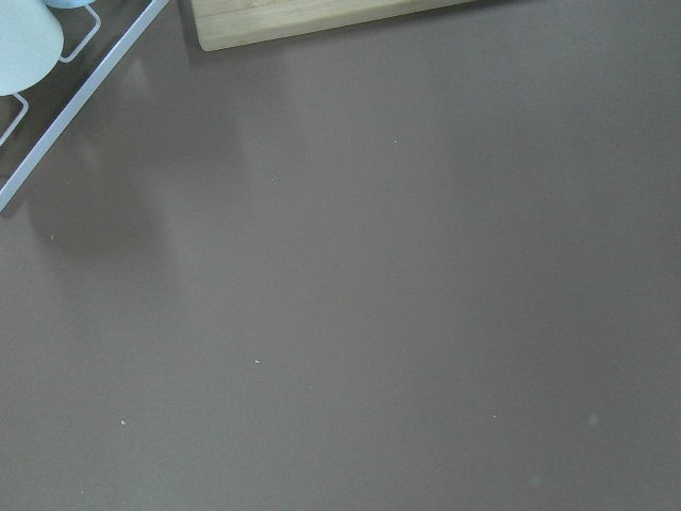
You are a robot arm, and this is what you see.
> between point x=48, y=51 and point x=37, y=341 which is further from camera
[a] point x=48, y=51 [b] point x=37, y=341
b
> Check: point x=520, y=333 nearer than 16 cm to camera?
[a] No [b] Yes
a
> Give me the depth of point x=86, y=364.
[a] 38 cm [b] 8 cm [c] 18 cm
a
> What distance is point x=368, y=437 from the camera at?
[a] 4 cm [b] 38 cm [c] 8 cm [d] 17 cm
b
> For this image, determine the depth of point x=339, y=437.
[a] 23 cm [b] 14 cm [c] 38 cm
c
